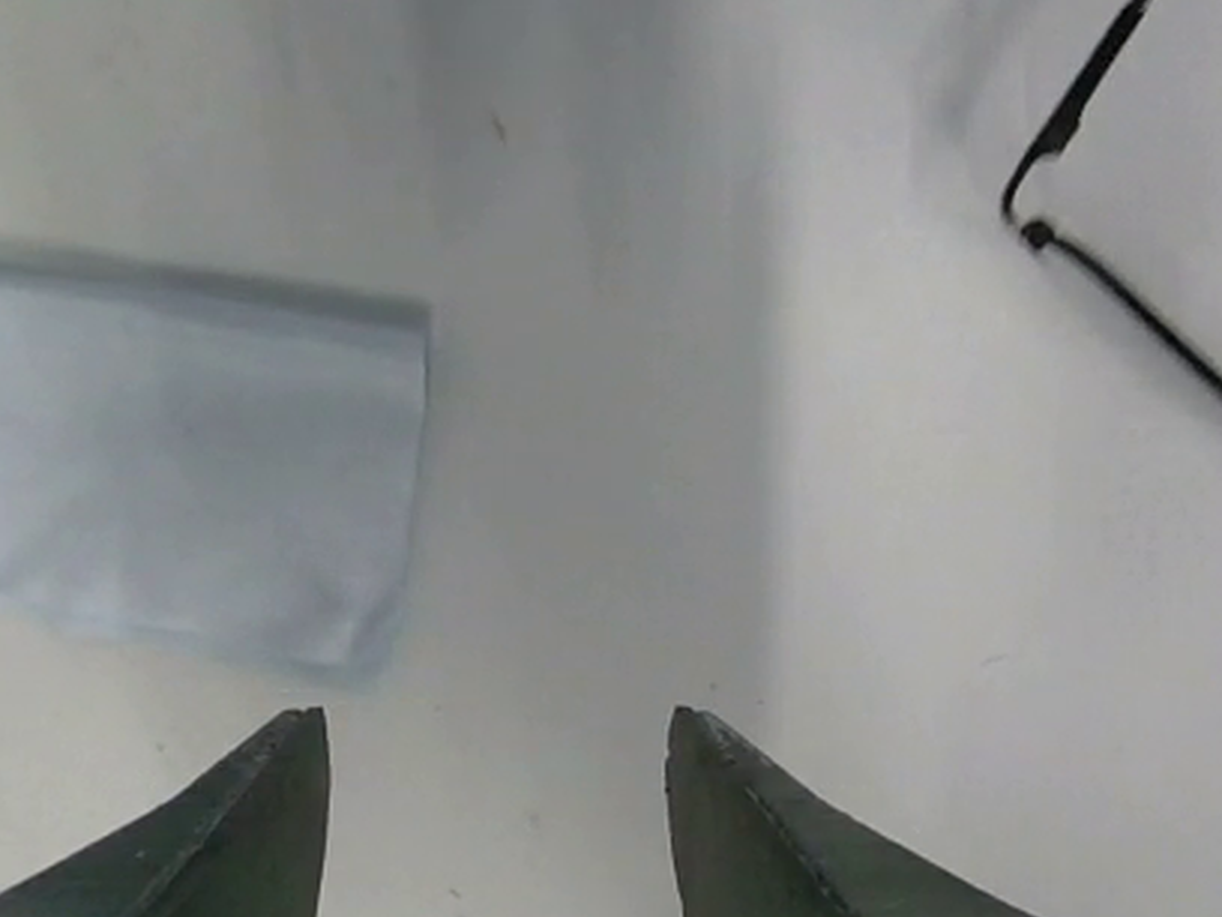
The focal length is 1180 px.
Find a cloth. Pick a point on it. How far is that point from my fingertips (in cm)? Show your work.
Where the fingertips would meet: pixel (485, 721), depth ~ 14.9 cm
Cloth: pixel (103, 454), depth ~ 22.2 cm
Ahead = object depth - fingertip depth = 22.2 - 14.9 = 7.3 cm
Right of the fingertips ~ -7.3 cm
Down from the fingertips ~ -4.2 cm
Distance = sqrt(ahead**2 + right**2 + down**2) = sqrt(7.3**2 + (-7.3)**2 + (-4.2)**2) = 11.1 cm
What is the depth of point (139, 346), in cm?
21.3
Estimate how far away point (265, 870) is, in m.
0.110
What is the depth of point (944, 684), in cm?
19.8
